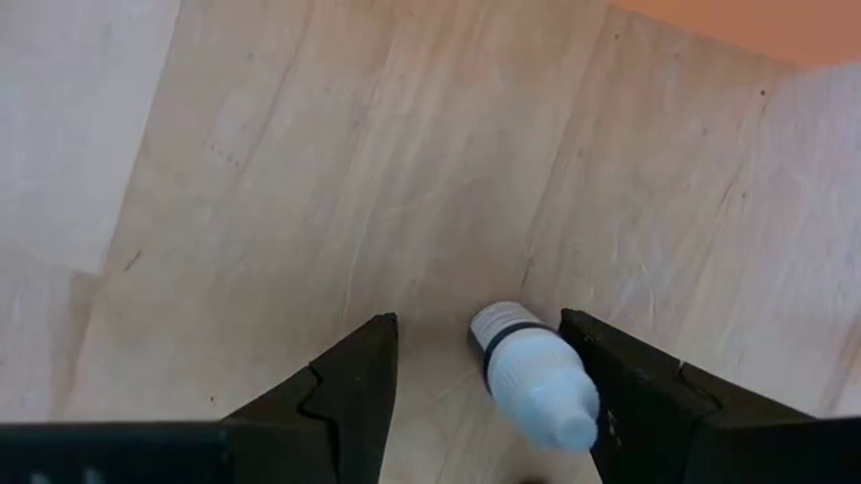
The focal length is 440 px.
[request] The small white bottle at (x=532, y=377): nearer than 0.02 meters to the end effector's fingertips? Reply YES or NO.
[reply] NO
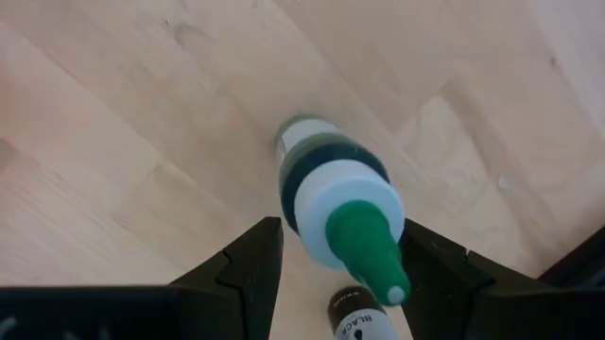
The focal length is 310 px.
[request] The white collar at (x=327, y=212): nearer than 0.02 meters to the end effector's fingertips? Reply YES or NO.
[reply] NO
